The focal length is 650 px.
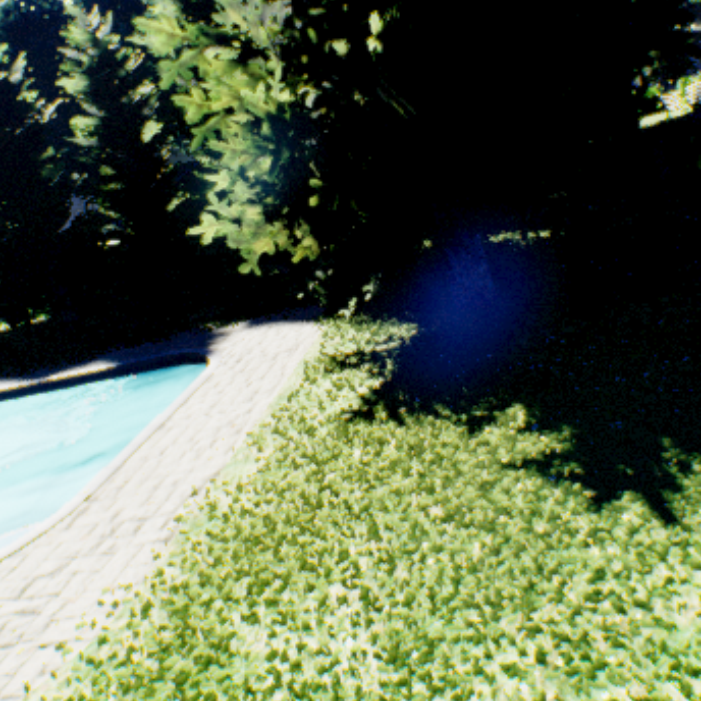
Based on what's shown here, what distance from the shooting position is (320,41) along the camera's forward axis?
38.7 feet

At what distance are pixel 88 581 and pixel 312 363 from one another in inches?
267

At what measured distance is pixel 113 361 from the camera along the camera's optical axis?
65.6ft

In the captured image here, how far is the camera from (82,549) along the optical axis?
386 inches

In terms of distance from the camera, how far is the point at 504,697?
226 inches

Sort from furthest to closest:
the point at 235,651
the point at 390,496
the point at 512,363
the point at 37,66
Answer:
the point at 37,66, the point at 512,363, the point at 390,496, the point at 235,651

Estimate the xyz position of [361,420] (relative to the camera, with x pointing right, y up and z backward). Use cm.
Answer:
(18, -106, -1109)

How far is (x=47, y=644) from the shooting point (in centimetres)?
800

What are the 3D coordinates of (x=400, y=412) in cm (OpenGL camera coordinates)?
(80, -92, -1098)

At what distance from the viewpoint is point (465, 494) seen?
8.29m

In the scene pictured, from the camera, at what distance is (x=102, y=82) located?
24042 millimetres

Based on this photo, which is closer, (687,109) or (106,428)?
(106,428)

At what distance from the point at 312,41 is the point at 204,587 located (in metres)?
9.36

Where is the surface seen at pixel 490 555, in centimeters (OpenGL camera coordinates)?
(143, -202, -724)

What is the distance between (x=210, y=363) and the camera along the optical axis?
54.8 feet

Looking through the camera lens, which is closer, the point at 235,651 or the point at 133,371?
the point at 235,651

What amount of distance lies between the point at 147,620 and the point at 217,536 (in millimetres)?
1348

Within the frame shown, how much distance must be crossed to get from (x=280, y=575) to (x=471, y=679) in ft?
8.79

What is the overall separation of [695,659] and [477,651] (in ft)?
5.57

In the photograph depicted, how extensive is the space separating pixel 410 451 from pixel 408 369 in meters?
3.08

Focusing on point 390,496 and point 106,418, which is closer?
point 390,496

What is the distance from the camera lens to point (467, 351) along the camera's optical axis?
12.6m

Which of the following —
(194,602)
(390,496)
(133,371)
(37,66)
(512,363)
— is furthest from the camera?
(37,66)
